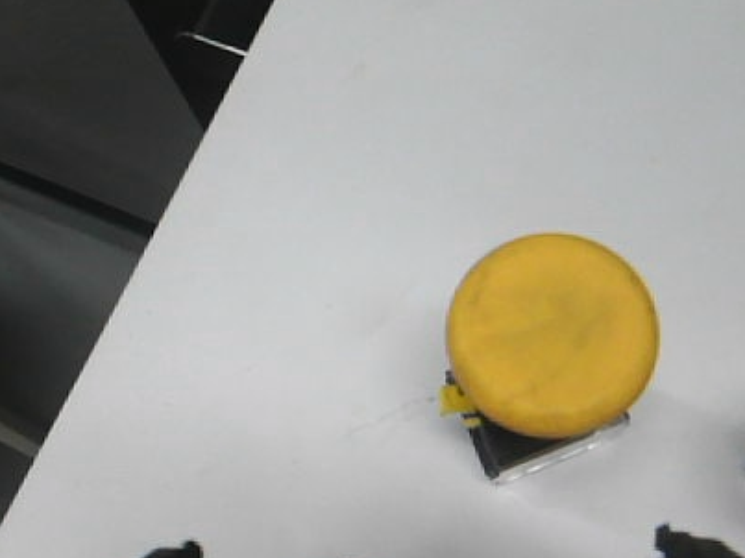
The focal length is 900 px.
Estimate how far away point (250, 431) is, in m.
0.24
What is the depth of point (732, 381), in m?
0.24
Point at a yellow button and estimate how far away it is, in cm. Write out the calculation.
Position in the image: (549, 327)
Edges: (448, 336), (657, 336)
Apparent size = 657 − 448 = 209 px
Actual size ≈ 4.0 cm
Depth = focal length × actual size ÷ apparent size = 900 × 4.0 ÷ 209 = 17.2 cm
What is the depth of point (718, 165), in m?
0.26
